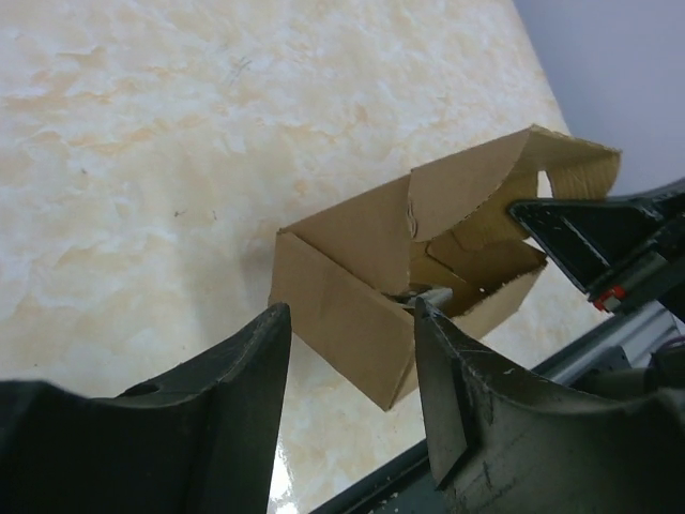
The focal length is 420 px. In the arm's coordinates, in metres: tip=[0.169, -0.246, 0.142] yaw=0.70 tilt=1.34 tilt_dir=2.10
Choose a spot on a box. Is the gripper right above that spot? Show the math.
Box: at (436, 227)
Where the gripper would land: (226, 362)
Gap right in the picture ≈ 0.024 m
Gap up in the picture ≈ 0.032 m
Picture right, in the arm's axes = (cos(yaw), sin(yaw)) = (cos(0.70), sin(0.70)) = (0.765, 0.644)
Picture up, in the arm's axes = (-sin(yaw), cos(yaw)) = (-0.644, 0.765)
Move = gap right × picture right + gap up × picture up = 0.024 × (0.765, 0.644) + 0.032 × (-0.644, 0.765) = (-0.002, 0.040) m
Target = tip + move = (0.169, -0.246) + (-0.002, 0.040) = (0.167, -0.206) m
Length of the move = √((-0.002)² + 0.040²) = 0.040 m
Lined up (within 0.02 m)? 0.040 ≥ 0.02, so no
